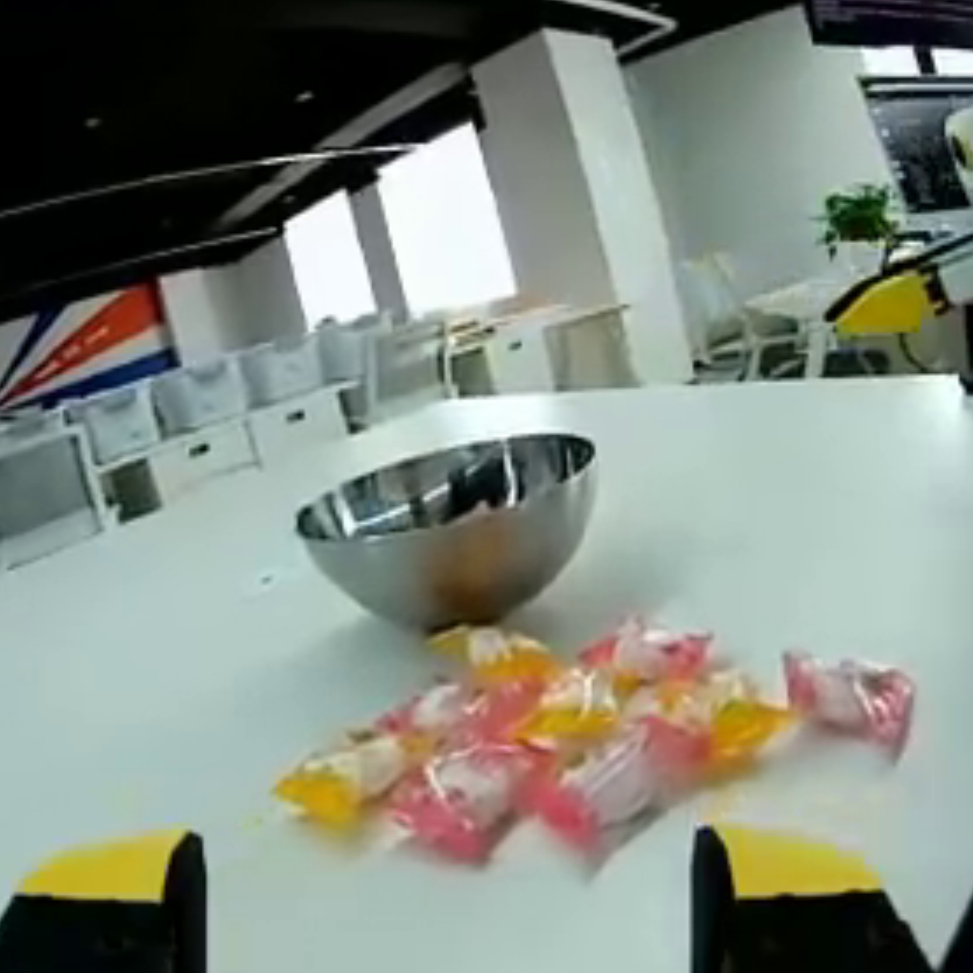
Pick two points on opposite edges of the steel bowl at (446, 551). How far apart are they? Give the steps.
Physical size ≈ 16.5 cm
Edge pixels: (316, 565), (594, 509)
Apparent size = √((594 − 316)² + (565 − 509)²) = 284 px
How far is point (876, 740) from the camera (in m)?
0.246
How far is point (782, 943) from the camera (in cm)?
7.0
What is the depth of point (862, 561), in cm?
39.8
